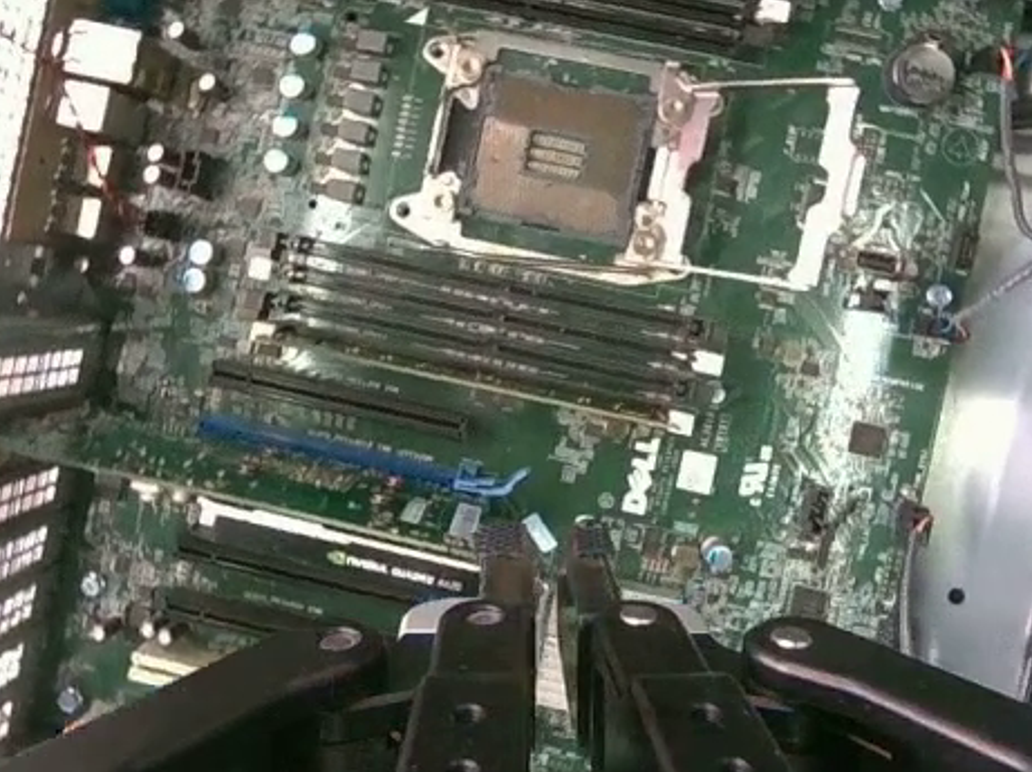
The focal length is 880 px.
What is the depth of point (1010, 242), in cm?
29.5
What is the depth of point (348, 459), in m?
0.292
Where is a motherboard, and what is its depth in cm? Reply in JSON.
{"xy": [782, 410], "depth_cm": 29.5}
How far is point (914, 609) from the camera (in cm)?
30.2
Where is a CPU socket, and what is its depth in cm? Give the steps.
Pixel: (545, 164)
Endpoints: (435, 131), (685, 182)
Span in the image = sqrt((685 - 435)**2 + (182 - 131)**2) = 255 px
Real span ~ 8.5 cm
Distance = focal length * real span / span in the image = 880 * 8.5 / 255 = 29.3 cm
